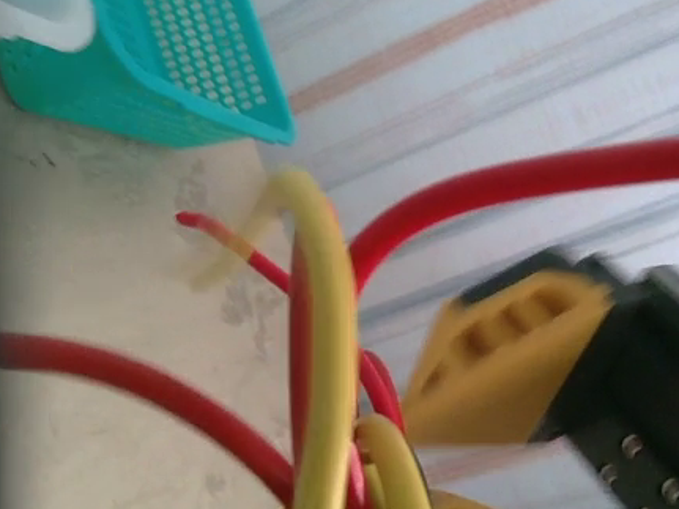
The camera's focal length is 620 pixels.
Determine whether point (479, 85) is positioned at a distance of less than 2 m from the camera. yes
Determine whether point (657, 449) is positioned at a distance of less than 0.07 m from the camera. no
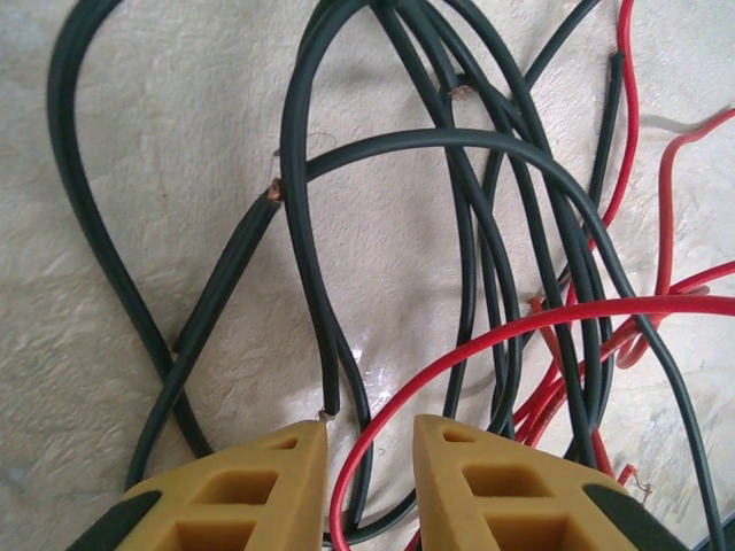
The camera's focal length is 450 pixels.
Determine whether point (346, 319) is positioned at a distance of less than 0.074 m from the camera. no
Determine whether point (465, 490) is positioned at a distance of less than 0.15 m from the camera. yes
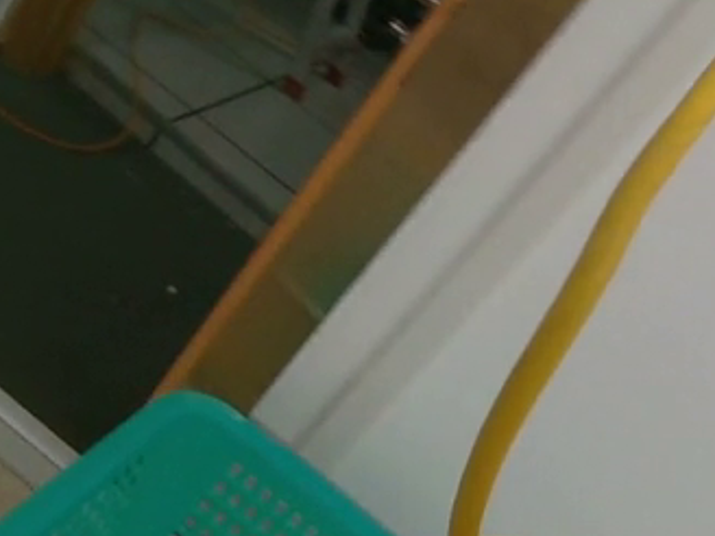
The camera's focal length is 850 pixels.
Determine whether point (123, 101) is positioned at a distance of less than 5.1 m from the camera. yes
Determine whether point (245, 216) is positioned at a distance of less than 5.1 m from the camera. yes
